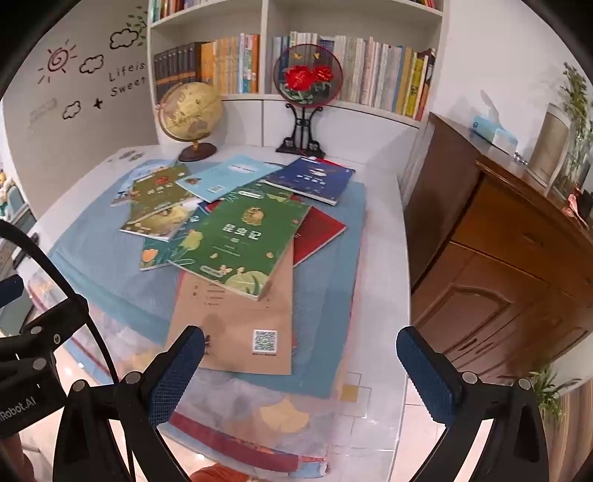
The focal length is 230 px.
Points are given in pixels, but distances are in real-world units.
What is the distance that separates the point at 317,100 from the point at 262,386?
665 millimetres

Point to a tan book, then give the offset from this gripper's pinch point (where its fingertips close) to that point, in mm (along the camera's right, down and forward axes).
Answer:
(241, 326), offset (-74, 44, 145)

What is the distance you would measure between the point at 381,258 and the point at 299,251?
0.149 metres

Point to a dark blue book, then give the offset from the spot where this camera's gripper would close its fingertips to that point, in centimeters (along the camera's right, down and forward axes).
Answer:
(315, 178), offset (3.8, -23.9, 39.5)

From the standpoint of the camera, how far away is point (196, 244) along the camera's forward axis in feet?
1.118

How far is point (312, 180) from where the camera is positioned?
20.44 inches

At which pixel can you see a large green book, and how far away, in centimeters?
[241, 237], 35.5 centimeters

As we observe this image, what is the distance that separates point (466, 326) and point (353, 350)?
48.1 centimetres

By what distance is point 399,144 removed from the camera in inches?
22.45

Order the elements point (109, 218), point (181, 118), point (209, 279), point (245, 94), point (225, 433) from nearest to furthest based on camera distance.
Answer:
point (225, 433)
point (209, 279)
point (109, 218)
point (181, 118)
point (245, 94)

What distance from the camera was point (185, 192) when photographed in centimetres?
45.7

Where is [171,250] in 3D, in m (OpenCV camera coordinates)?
(-0.223, -0.021, 0.354)

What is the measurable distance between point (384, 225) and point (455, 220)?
156 mm

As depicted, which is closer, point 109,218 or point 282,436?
point 282,436

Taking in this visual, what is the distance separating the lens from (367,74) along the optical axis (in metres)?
0.472

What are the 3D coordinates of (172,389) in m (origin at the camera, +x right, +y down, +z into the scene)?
(-0.049, 0.048, 0.068)

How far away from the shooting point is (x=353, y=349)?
11.06 inches

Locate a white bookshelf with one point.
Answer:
(265, 48)

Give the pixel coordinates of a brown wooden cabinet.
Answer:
[500, 241]

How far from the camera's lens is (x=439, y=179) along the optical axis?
1.408 ft

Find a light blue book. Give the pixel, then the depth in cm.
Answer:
(226, 178), 49.7 cm

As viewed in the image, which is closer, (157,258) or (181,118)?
(157,258)

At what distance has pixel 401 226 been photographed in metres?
0.462
